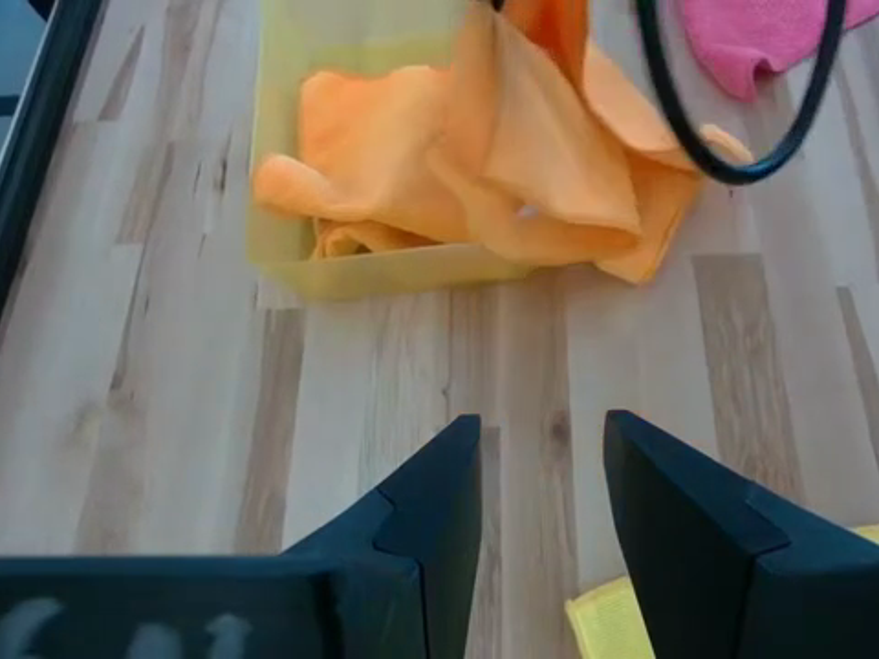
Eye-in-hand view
[request] In the end effector's frame, what is the left/right and up/down move toward the cloth at (506, 152) in cm? Just the number. Count left and down as positive.
[reply] 0, -4
[request] Approach-axis distance from fingertips to the yellow towel at (603, 612), please. I need it in cm. Just the number.
[reply] 15
[request] Does the end effector have to travel left to line up with the yellow towel at (603, 612)? Return a boolean.
[reply] False
[request] How far to go forward till I'm level with the cloth at (506, 152) in cm? Just the number.
[reply] 23
